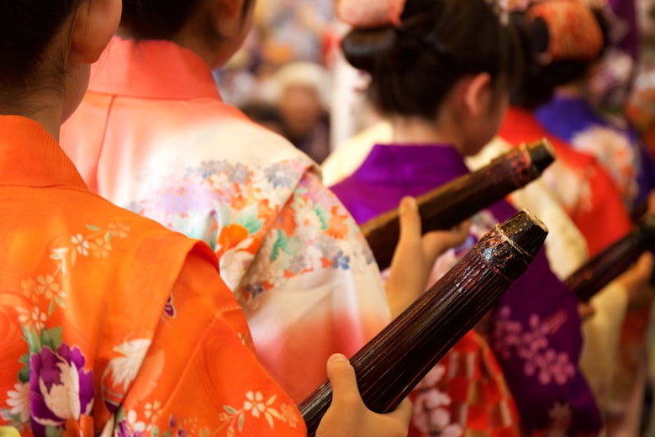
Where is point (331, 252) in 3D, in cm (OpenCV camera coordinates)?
(0, 4, 110)

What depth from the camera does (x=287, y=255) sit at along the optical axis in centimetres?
109

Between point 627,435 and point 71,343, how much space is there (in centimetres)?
186

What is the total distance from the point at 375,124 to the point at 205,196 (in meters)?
0.98

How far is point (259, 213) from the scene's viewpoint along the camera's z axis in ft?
3.56

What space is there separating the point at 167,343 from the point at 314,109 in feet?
14.1

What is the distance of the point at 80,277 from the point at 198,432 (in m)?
0.15

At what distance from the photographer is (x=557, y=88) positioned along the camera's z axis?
8.35 ft

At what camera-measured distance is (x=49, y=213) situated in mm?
778

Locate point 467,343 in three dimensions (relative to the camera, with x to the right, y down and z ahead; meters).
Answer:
(0.21, 0.19, 1.46)

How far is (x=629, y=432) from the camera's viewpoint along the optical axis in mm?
2324

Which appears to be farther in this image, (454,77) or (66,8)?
(454,77)

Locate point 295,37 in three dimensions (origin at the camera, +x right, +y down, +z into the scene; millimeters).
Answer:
(-198, -1123, 6023)

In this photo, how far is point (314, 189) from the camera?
1128mm

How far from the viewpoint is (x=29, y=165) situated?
80cm

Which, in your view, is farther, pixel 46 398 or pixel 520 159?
pixel 520 159

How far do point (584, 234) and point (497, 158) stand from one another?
1.01 m

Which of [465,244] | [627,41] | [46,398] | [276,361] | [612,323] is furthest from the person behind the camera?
[627,41]

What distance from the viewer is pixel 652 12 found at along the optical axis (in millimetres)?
3437

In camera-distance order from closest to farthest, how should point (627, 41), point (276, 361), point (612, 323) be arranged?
1. point (276, 361)
2. point (612, 323)
3. point (627, 41)

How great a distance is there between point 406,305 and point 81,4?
1.94 ft

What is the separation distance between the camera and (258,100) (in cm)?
541

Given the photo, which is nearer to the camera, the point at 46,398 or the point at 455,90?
the point at 46,398
